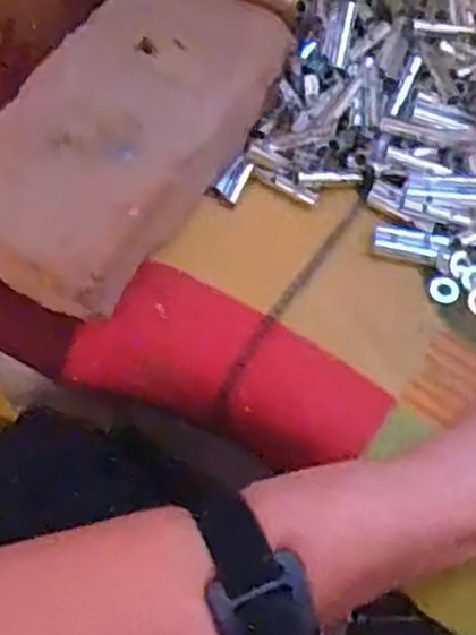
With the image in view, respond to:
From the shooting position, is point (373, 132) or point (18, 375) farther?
point (18, 375)

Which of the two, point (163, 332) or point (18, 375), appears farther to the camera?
point (18, 375)

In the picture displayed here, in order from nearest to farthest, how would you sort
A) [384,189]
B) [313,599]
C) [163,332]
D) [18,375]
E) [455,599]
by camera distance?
1. [313,599]
2. [455,599]
3. [163,332]
4. [384,189]
5. [18,375]

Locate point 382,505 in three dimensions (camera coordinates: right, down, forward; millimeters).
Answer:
(56, 72, 317)

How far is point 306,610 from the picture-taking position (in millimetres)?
304

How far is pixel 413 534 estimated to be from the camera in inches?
12.39

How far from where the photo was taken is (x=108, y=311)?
44.0 centimetres

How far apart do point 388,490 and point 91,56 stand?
0.306 metres

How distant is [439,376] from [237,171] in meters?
0.170

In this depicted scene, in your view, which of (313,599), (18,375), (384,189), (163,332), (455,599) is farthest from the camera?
(18,375)

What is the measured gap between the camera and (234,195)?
49.2 cm

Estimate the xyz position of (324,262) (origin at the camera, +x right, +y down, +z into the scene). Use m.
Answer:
(0.051, -0.033, 0.478)

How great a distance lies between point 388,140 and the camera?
0.497m

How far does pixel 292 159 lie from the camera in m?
0.494

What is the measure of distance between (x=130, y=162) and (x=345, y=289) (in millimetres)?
142

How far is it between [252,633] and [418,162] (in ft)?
0.996

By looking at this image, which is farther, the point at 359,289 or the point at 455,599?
the point at 359,289

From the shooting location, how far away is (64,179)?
1.466 feet

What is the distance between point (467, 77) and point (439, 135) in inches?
1.53

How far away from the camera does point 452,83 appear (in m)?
0.496

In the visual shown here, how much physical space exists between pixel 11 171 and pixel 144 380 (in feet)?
0.443

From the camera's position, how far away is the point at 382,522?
1.030 ft

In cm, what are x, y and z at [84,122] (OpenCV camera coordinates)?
(-8.8, -11.1, 46.2)
